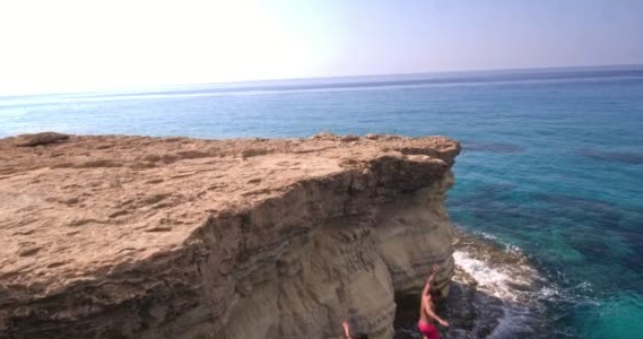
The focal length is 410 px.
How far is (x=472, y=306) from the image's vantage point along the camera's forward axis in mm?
13082

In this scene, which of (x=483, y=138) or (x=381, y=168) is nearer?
(x=381, y=168)

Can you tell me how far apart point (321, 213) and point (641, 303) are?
439 inches

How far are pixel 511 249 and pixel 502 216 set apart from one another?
11.7 ft

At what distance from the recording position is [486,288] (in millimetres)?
14149

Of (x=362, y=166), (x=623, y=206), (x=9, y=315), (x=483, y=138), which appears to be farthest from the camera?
(x=483, y=138)

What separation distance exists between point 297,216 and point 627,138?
3471 cm

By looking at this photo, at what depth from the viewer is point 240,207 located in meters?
6.92

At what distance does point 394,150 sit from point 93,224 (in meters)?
7.72

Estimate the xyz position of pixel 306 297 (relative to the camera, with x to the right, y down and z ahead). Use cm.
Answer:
(-32, 277, 889)

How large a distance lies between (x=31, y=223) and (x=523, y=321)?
1278 centimetres

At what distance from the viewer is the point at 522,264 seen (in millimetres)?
15718

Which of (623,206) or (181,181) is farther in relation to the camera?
(623,206)

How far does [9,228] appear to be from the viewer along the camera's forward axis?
5.88 metres

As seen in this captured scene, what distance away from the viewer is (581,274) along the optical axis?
14995mm

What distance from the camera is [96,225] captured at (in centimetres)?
608

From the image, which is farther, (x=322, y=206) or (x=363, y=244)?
(x=363, y=244)

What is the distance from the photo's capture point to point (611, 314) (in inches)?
494

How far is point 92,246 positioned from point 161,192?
1912mm

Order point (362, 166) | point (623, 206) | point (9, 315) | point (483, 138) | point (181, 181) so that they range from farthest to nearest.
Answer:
point (483, 138)
point (623, 206)
point (362, 166)
point (181, 181)
point (9, 315)

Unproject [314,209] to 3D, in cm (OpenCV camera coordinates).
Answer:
(-14, 83, 850)

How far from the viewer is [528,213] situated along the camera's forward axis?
2045cm

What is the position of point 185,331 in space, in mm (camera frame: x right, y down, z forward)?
(-2136, 2553, 6436)
